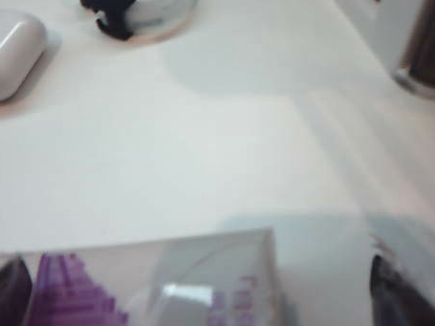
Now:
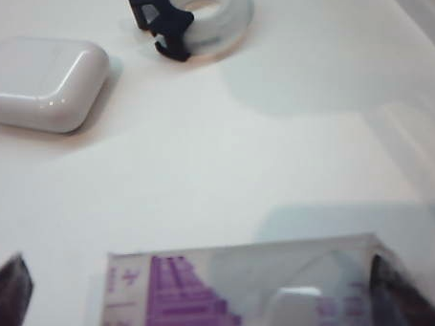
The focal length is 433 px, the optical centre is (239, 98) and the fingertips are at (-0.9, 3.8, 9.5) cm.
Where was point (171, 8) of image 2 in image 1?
out of view
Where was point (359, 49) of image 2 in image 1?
[295, 39]
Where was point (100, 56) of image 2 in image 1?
[38, 29]
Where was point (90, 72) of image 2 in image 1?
[25, 43]
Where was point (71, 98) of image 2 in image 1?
[3, 67]
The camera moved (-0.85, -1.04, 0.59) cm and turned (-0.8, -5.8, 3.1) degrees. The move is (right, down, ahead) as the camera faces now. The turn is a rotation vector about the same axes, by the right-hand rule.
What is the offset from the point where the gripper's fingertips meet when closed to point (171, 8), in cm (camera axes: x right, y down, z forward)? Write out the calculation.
Match in image 1: out of view, so can't triangulate
Depth by eye ≈ 19.8 cm
Right of the camera = (x − centre x) × depth ÷ focal length = (171 − 239) × 19.8 ÷ 433 = -3.1 cm
Down from the camera = (y − centre y) × depth ÷ focal length = (8 − 98) × 19.8 ÷ 433 = -4.1 cm
From the fingertips = (right, down, depth) − fingertips = (-3.1, -4.1, 19.8) − (-0.9, 3.8, 9.5) = (-2.2, -7.9, 10.3) cm
Between the fingers? no
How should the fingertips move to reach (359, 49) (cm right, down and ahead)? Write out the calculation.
Match in image 1: (295, 39)
Lens distortion: small
With the camera's turn undone = (295, 39) rotated by (0.8, 5.8, -3.1) degrees = (337, 27)
Shift in x = 337 − 359 = -22 px
Pixels from centre = 337 − 239 = 98 px
Depth = (focal length × move right − pixels from centre × move ahead) ÷ shift = (433 × (-0.85) − 98 × 0.59) ÷ (-22) = (-368.05 − 57.82) ÷ (-22) = -425.87 ÷ (-22) = 19.4 cm
Right of the camera = (x − centre x) × depth ÷ focal length = (359 − 239) × 19.4 ÷ 433 = 5.4 cm
Down from the camera = (y − centre y) × depth ÷ focal length = (49 − 98) × 19.4 ÷ 433 = -2.2 cm
From the fingertips = (right, down, depth) − fingertips = (5.4, -2.2, 19.4) − (-0.9, 3.8, 9.5) = (6.3, -6.0, 9.9) cm
Between the fingers? no
